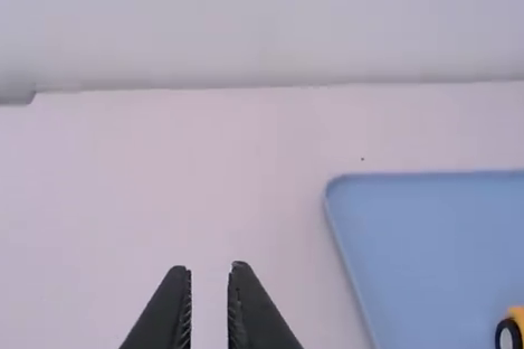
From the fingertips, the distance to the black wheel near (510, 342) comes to 0.26 metres.
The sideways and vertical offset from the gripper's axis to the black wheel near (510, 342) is 0.18 metres to the right and 0.16 metres down.
